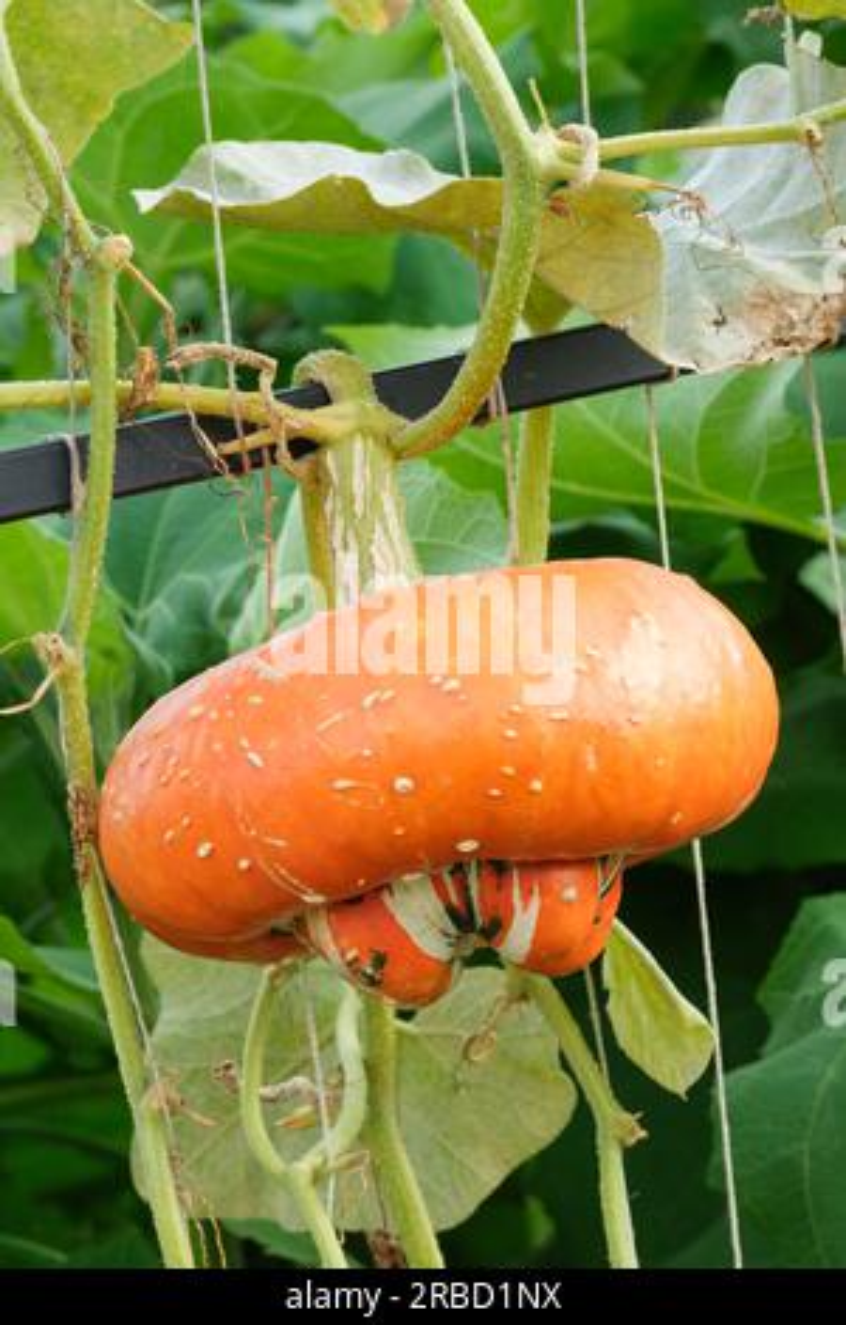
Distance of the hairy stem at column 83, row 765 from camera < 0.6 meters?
No
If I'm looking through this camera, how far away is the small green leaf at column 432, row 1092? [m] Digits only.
1.60
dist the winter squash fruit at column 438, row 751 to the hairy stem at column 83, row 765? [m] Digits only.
0.15
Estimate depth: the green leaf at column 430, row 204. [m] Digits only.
1.42
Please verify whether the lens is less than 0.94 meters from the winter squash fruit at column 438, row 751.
No
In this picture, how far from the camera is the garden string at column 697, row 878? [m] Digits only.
1.47
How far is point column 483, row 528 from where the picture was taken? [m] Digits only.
1.78
